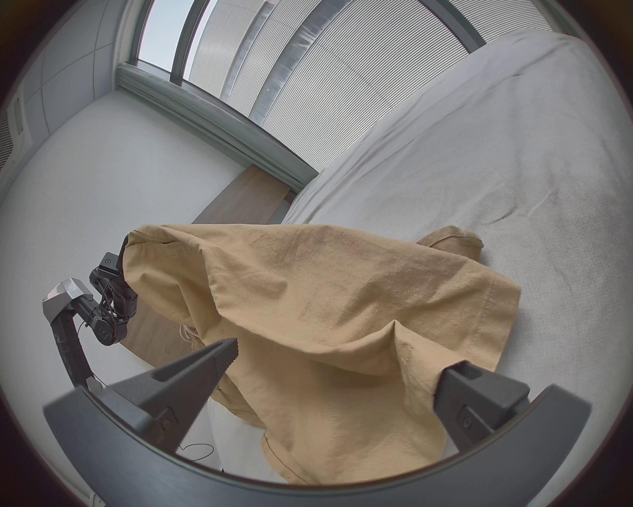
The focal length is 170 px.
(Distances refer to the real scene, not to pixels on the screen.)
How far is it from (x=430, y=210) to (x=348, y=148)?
2.954ft

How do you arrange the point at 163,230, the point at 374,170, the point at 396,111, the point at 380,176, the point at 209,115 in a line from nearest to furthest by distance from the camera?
the point at 163,230, the point at 380,176, the point at 374,170, the point at 396,111, the point at 209,115

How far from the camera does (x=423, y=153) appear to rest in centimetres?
25.1

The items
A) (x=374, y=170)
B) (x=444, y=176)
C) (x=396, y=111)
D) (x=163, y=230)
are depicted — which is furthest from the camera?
(x=396, y=111)

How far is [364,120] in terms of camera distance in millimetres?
898

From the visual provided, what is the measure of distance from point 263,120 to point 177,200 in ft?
2.827

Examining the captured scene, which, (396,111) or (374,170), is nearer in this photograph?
(374,170)

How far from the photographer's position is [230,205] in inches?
42.01

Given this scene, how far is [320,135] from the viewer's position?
1.064 m

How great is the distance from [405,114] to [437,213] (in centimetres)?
56.3

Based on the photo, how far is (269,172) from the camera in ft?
4.223

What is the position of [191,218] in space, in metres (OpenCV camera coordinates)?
(-0.830, -0.238, 0.971)

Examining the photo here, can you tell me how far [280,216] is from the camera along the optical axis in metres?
1.286

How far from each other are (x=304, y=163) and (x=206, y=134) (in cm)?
87.5

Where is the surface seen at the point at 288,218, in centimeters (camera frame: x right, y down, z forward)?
(-17.6, -22.4, 105.4)

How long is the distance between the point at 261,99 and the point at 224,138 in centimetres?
41.3

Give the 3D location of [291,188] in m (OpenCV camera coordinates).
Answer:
(-0.205, -0.549, 1.377)

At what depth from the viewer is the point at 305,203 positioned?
0.824m

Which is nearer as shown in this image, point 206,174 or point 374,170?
point 374,170

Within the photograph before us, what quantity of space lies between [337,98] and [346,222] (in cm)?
103.6

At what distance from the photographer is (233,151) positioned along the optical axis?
3.896 ft

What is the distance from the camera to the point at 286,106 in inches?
37.45

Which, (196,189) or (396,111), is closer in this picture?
(396,111)
